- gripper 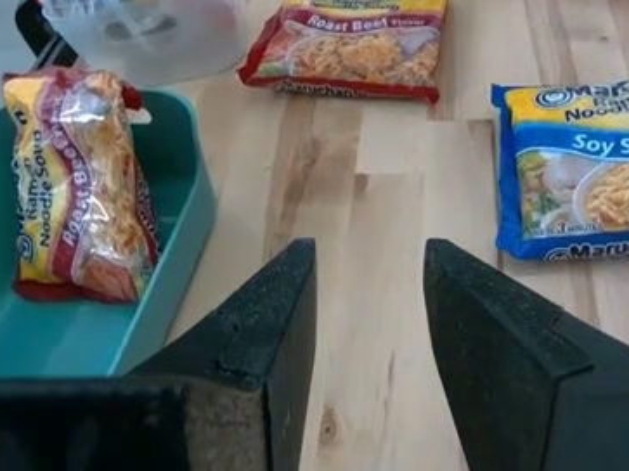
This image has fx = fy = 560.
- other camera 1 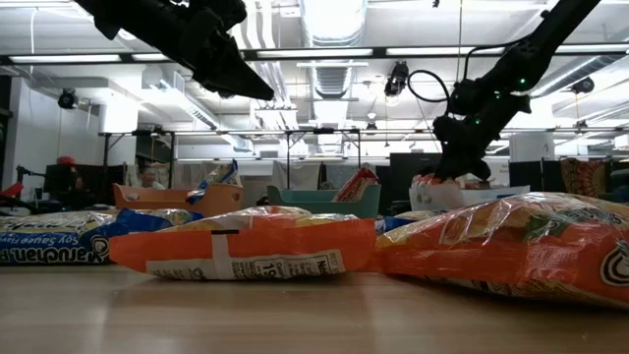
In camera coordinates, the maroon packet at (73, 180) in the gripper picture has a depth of 0.310 metres.
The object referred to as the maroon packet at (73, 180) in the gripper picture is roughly 0.131 metres long.
